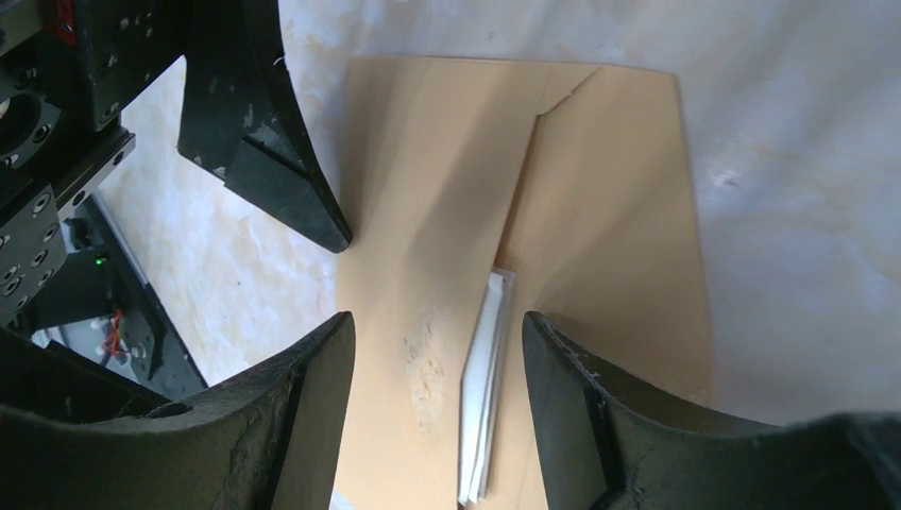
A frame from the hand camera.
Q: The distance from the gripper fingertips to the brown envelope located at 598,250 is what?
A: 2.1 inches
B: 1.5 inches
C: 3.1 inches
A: A
